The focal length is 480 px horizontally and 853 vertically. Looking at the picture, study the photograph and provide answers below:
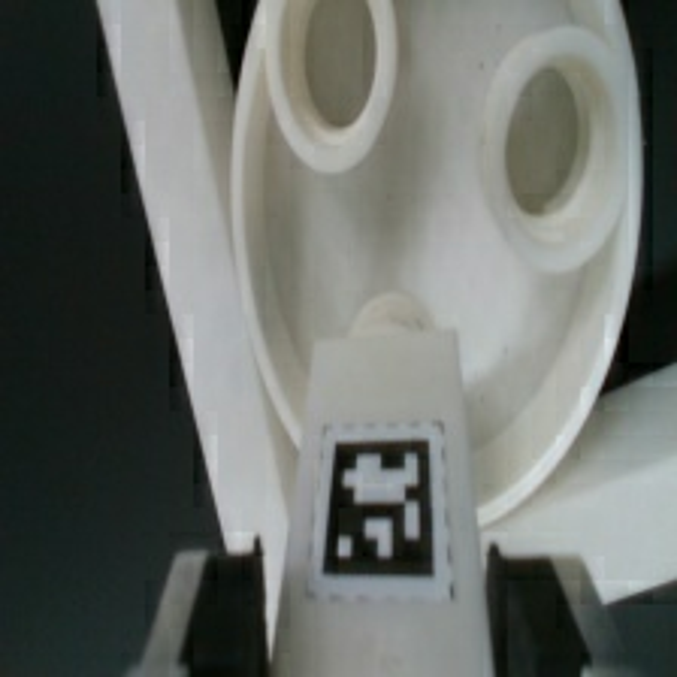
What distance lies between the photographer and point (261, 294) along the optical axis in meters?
0.132

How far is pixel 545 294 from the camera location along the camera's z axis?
0.136 meters

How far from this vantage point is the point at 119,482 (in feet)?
0.573

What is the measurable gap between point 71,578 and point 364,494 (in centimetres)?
15.3

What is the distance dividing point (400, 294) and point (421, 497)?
6.5 centimetres

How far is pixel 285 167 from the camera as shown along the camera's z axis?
139mm

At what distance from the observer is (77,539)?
0.594 ft

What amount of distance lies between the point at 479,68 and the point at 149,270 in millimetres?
110

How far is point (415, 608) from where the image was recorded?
0.071 meters

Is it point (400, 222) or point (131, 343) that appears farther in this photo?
point (131, 343)

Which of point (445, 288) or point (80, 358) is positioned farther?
point (80, 358)

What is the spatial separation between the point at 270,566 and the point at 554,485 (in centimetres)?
8.1

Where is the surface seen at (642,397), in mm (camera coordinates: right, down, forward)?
(87, 11, 139)

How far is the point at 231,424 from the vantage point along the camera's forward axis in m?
0.134

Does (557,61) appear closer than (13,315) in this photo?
Yes

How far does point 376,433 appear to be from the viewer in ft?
0.295

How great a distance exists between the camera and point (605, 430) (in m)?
0.136

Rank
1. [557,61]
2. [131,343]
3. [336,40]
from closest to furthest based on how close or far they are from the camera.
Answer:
[557,61] < [336,40] < [131,343]

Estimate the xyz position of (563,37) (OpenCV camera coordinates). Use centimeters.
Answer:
(5.0, -3.8, 10.9)

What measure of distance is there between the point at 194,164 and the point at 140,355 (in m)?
0.060

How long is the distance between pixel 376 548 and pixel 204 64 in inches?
3.56

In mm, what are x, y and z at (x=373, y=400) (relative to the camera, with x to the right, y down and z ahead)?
(6, 8, 96)

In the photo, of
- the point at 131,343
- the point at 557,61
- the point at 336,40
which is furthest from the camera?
the point at 131,343
